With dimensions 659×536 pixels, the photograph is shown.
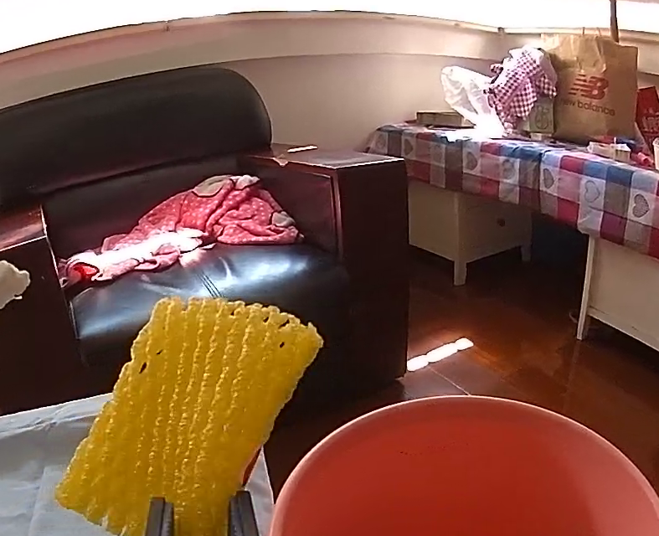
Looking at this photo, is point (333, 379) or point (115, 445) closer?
point (115, 445)

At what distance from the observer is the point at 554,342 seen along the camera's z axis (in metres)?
1.44

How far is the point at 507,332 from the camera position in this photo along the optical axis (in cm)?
150.1

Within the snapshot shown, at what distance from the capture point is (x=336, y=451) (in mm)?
288

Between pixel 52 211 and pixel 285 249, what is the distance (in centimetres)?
59.4

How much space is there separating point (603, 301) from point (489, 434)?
1.25 m

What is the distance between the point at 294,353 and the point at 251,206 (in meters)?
1.16

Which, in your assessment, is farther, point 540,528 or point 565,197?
point 565,197

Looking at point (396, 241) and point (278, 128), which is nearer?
point (396, 241)

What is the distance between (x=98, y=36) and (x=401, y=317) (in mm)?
1119

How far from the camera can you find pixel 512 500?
12.69 inches

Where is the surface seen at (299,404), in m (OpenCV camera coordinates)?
(-0.063, 0.300, 1.111)

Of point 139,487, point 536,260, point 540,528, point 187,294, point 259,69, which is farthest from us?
point 536,260

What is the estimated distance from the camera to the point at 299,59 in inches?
66.24

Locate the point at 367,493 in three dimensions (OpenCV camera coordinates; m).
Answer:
(0.028, 0.139, 0.303)

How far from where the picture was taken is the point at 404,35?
187.7 centimetres

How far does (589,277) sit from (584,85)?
65.0 centimetres

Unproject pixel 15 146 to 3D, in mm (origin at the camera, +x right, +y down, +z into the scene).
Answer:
(-784, -359, 1148)

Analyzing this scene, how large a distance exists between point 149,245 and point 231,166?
0.39 meters

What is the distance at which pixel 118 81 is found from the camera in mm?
1340

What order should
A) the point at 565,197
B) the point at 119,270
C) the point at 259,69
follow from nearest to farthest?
the point at 119,270 → the point at 565,197 → the point at 259,69

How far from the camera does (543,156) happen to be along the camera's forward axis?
1.37 m

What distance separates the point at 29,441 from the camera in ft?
1.10
